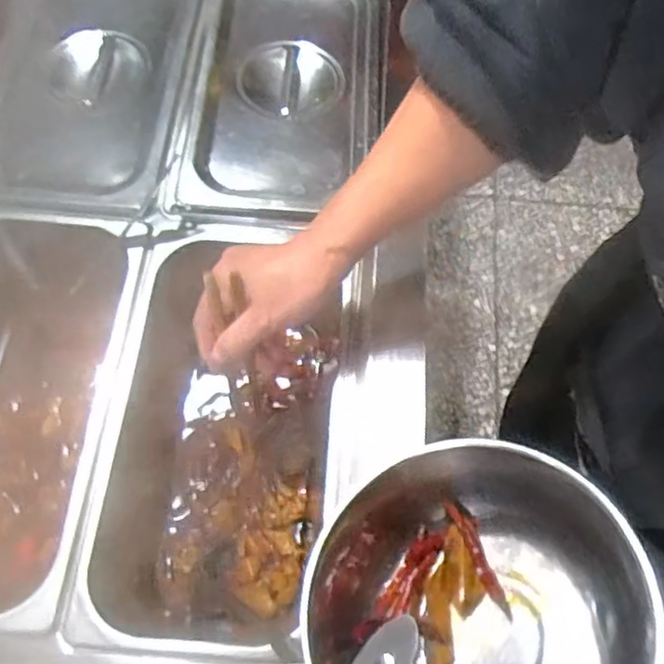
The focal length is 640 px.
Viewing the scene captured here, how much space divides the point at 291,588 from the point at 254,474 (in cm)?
10.1

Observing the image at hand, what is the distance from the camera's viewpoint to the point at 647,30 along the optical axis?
9.89 inches

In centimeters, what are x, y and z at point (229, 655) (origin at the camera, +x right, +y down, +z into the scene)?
(-6.6, 20.9, 42.2)

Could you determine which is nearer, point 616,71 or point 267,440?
point 616,71

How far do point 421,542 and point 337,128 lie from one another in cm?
38.1

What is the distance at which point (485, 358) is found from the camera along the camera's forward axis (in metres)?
1.371

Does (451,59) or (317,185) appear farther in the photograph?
(317,185)

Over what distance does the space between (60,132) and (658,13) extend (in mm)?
503

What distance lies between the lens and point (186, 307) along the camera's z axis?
62.5 centimetres

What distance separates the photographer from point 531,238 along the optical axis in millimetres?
1437

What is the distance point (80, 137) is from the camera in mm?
577

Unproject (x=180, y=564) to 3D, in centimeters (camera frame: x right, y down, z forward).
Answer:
(-12.7, 19.5, 54.7)

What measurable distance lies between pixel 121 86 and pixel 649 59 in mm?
486

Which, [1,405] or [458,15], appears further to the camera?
[1,405]

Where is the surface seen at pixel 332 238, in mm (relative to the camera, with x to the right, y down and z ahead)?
(0, -61, 415)

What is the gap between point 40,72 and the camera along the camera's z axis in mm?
605

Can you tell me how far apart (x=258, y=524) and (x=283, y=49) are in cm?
46.0

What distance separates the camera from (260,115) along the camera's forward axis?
0.600m

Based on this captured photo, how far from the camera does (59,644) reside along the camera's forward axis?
41.7cm

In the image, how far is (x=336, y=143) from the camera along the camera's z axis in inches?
23.42

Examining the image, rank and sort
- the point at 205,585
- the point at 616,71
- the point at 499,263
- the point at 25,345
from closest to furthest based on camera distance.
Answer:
the point at 616,71 → the point at 205,585 → the point at 25,345 → the point at 499,263

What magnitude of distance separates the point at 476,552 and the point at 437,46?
12.21 inches

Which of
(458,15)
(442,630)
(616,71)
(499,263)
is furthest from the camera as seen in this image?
(499,263)
